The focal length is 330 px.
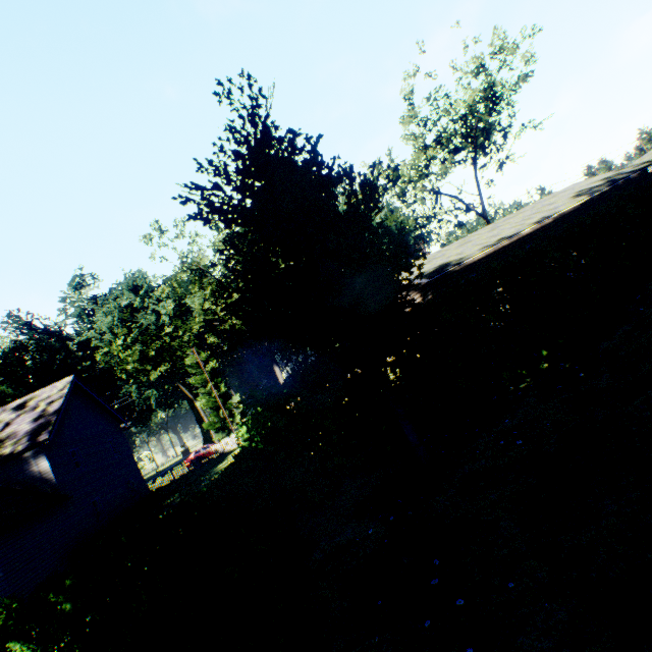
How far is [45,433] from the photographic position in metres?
19.3

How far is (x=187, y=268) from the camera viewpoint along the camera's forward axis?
30.3 meters

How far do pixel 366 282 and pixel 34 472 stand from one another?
76.3 feet

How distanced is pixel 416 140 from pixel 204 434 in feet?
206

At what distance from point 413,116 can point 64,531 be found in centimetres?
4224

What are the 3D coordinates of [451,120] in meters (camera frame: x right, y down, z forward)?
(13.50, -22.02, 34.97)

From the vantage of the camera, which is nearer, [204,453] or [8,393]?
[204,453]

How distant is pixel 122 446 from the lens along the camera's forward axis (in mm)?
27391

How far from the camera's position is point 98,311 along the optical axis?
2312 inches

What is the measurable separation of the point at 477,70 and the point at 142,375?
62786 millimetres

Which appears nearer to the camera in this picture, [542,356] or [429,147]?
[542,356]

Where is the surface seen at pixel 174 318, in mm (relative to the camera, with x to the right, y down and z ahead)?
(-27235, -1375, 58688)

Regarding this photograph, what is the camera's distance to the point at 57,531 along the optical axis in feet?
56.2

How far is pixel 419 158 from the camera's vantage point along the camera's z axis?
1345 inches

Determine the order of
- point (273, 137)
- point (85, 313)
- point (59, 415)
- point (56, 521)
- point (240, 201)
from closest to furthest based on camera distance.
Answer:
point (240, 201) → point (273, 137) → point (56, 521) → point (59, 415) → point (85, 313)

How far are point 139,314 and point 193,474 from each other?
4029 centimetres

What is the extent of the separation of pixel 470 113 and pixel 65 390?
4448 cm

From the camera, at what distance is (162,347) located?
60531mm

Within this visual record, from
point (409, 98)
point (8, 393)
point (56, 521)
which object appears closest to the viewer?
point (56, 521)

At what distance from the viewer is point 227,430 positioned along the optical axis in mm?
53188

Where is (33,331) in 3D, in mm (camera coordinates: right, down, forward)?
(-51099, 978, 56875)

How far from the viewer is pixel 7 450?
18906mm

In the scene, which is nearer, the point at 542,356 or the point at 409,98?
the point at 542,356
